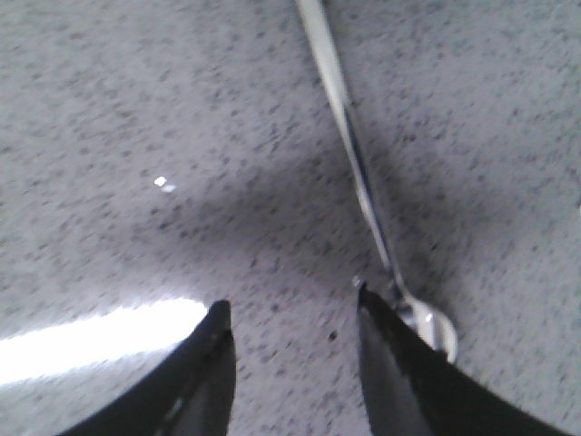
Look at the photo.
Please tell me the depth of the silver spoon seen at [359, 163] as seen from the camera. Measure in centimeters. A rough figure will do.
Answer: The camera is 19cm from the silver spoon seen at [359, 163].
what depth is the spot at [217, 24] at
Measure in centimeters. A rough figure will do.
Answer: Maybe 18cm.
Tell me the distance between the camera and the spot at [36, 83]. Measure in centimeters. A rough figure will do.
Answer: It's 17cm away.
How far does the camera sit from the spot at [161, 233] in centimeters? A rough figure will do.
Answer: The spot at [161, 233] sits about 18cm away.
